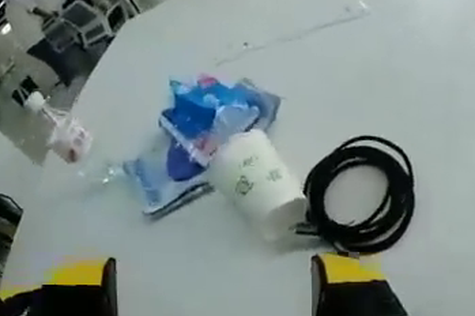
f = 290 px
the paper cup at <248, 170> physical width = 55mm.
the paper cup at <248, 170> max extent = 96mm.
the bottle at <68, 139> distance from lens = 364mm.
